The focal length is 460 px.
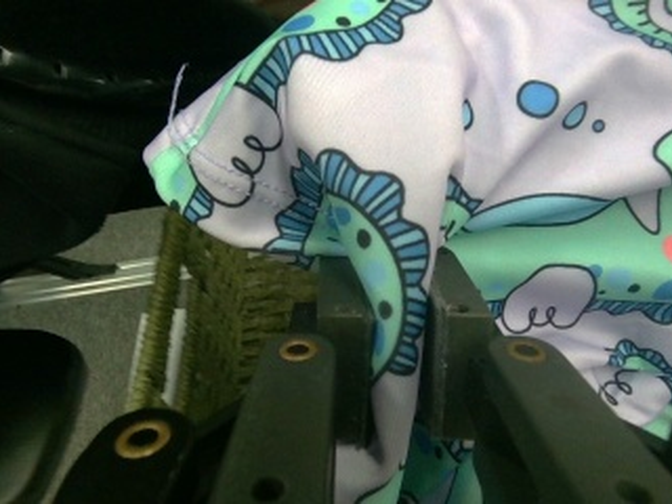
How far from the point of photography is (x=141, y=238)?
4.084 ft

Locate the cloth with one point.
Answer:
(572, 158)

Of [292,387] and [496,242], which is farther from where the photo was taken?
[496,242]

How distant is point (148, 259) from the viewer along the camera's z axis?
1.198 metres

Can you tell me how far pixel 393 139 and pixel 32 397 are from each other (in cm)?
22.1

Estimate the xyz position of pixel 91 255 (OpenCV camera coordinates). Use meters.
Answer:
(-0.654, 0.008, 1.219)

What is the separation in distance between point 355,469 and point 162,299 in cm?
13.5

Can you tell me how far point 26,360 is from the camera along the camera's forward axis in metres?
0.226

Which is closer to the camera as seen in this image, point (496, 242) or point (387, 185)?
point (387, 185)

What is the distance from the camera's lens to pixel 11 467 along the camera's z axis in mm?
193

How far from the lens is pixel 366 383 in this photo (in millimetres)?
80

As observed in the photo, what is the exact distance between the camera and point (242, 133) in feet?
0.293

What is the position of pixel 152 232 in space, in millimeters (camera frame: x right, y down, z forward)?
(-506, -55, 1257)

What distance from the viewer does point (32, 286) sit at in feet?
3.955

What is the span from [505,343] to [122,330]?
1.177 m

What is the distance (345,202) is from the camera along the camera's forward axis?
0.080 m

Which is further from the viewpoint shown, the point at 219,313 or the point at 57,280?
the point at 57,280

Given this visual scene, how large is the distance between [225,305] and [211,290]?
0.017m
